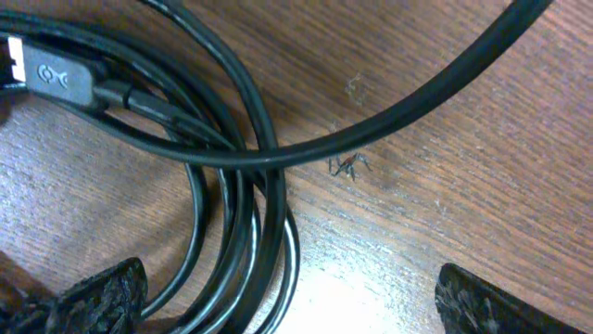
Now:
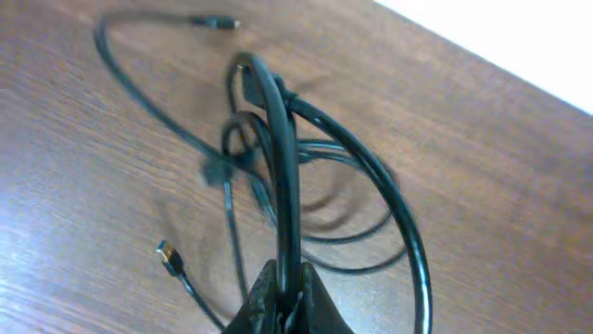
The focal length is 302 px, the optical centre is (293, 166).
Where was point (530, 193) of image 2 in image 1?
out of view
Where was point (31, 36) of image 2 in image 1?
out of view
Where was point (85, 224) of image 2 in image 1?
out of view
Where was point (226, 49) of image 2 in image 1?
out of view
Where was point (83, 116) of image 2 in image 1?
out of view
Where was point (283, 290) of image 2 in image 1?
on the gripper
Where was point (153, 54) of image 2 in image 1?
out of view
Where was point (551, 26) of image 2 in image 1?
out of view
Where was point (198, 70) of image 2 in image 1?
out of view
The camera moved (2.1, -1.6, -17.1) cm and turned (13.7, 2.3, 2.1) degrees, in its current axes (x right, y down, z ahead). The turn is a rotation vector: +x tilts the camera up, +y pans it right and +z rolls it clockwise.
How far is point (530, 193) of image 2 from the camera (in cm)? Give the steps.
In image 1: out of view, so can't triangulate
Estimated depth ≈ 31.0 cm
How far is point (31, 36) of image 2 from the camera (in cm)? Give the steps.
In image 1: out of view, so can't triangulate
Estimated depth ≈ 26.6 cm
